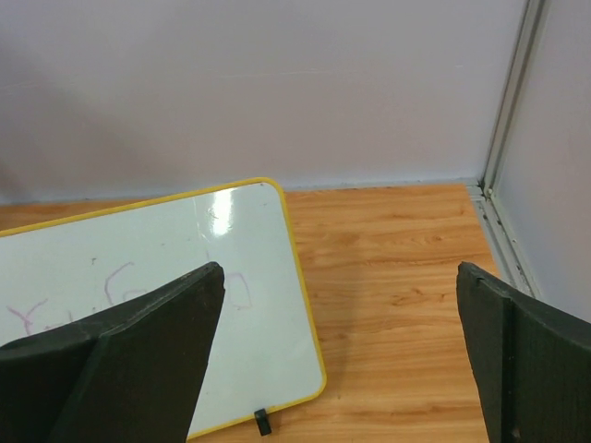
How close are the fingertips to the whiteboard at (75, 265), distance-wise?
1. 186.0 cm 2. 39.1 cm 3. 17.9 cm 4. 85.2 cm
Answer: 2.
